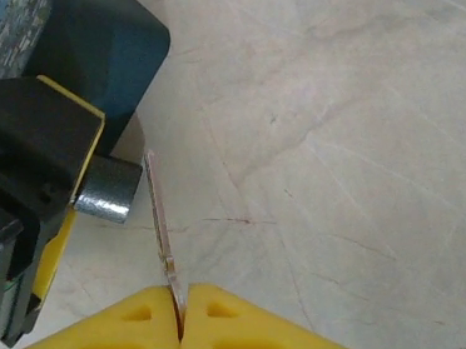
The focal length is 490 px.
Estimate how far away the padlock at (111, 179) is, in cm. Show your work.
Physical size: about 3.1 cm
Edges: (99, 217), (118, 159)
Apparent size = sqrt((118 - 99)^2 + (217 - 159)^2) = 61 px
Depth = focal length * physical size / apparent size = 490 * 3.1 / 61 = 24.9 cm
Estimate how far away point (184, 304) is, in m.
0.081
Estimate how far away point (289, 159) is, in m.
0.202
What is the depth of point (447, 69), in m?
0.165
